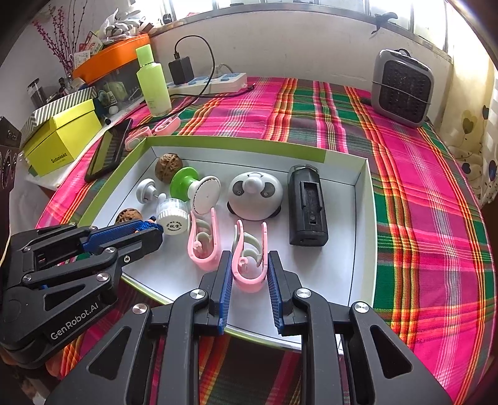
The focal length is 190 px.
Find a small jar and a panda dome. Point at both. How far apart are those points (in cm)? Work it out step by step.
Small jar: at (173, 214), depth ≈ 13.5 cm
Panda dome: at (255, 196), depth ≈ 14.6 cm
Gap in the image plane ≈ 6.3 cm
Depth gap = 14.6 − 13.5 = 1.1 cm
Total distance = √(gap in the image plane² + depth gap²) = √(6.3² + 1.1²) = 6.4 cm
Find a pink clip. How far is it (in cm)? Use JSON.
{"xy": [249, 274], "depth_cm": 11.3}
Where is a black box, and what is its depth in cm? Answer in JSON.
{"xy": [307, 208], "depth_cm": 12.9}
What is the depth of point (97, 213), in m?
0.151
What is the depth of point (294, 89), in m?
0.326
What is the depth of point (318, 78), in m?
0.411
